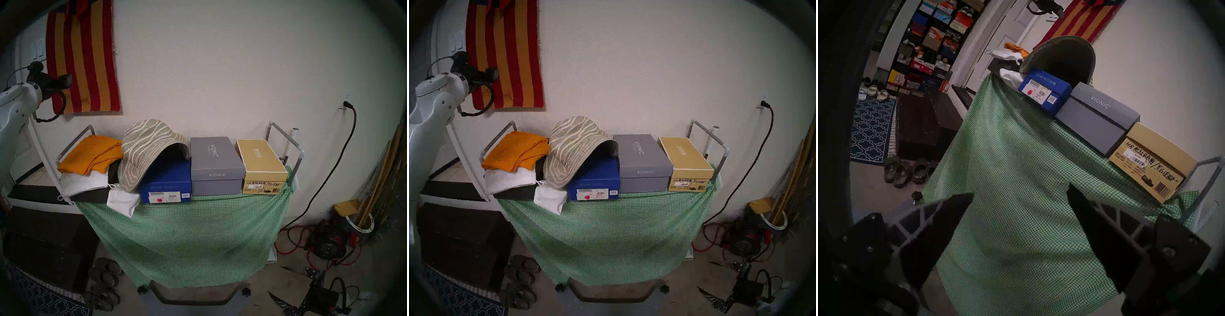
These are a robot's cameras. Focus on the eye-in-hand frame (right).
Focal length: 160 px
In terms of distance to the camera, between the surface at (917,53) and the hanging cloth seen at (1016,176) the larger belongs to the surface at (917,53).
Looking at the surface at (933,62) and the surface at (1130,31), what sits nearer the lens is the surface at (1130,31).
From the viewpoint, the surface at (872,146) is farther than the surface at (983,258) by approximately 476 millimeters.
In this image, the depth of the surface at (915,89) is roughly 1874 millimeters.
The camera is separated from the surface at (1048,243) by 382 millimeters.
